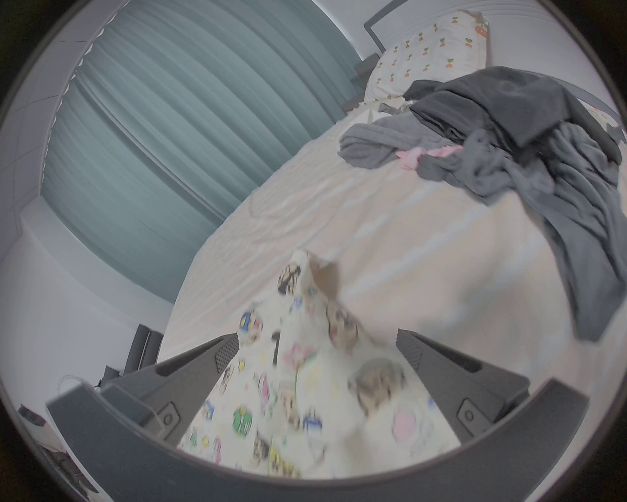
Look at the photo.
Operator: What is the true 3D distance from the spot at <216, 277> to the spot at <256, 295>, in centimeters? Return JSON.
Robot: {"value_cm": 33.0}
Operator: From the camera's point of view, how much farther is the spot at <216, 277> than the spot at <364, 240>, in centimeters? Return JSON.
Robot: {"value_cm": 31.9}
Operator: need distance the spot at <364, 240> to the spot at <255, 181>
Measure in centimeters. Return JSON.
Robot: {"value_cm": 126.1}
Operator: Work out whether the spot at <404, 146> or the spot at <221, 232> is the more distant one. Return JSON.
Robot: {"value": "spot at <221, 232>"}
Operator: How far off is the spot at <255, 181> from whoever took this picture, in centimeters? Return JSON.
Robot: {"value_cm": 123.6}
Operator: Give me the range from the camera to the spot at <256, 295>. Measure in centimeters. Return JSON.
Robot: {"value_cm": 30.4}
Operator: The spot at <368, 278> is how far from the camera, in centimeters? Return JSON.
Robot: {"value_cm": 18.4}
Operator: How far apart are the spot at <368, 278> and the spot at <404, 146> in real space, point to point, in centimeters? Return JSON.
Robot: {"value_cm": 25.4}
